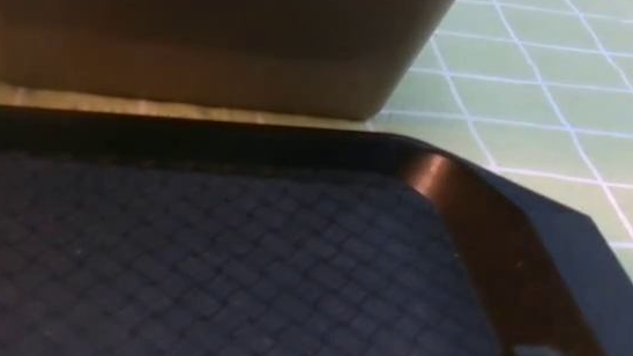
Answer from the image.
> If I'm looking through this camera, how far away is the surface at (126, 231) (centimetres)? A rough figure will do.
About 35 centimetres.
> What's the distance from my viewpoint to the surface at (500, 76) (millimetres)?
About 517 millimetres.
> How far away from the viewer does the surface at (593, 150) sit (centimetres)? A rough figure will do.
About 47 centimetres.
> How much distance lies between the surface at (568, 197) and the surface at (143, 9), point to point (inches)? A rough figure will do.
About 8 inches.
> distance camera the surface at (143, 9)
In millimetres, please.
About 384 millimetres.
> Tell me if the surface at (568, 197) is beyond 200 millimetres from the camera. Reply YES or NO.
YES.
